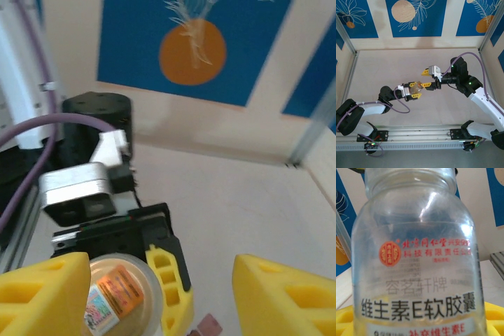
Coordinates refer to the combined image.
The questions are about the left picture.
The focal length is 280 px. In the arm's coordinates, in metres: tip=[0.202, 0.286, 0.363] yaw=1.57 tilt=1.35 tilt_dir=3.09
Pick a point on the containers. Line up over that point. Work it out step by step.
Containers: pixel (208, 326)
Spot straight below the gripper: (138, 316)
Error right in the image ≈ 0.143 m
Error up in the image ≈ 0.102 m (measured parallel to the ground, though from here the point appears below the landing spot)
Image right, in the arm's axes = (cos(yaw), sin(yaw)) = (cos(1.57), sin(1.57)) = (0.001, 1.000)
Image up, in the arm's axes = (-sin(yaw), cos(yaw)) = (-1.000, 0.001)
Move = error right × image right + error up × image up = 0.143 × (0.001, 1.000) + 0.102 × (-1.000, 0.001) = (-0.102, 0.143) m
Goal = tip + move = (0.202, 0.286) + (-0.102, 0.143) = (0.100, 0.429) m
Length of the move = √((-0.102)² + 0.143²) = 0.176 m
Lined up before moving (within 0.02 m)? 0.176 ≥ 0.02, so no
